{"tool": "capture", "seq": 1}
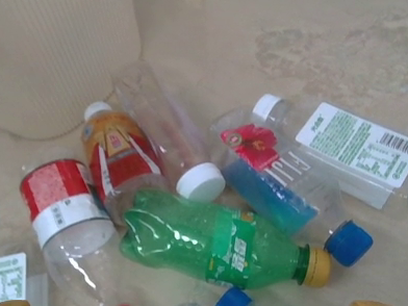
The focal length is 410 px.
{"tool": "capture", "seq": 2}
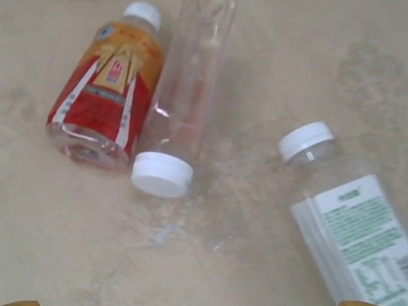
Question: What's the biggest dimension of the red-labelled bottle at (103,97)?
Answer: Approximately 0.132 metres

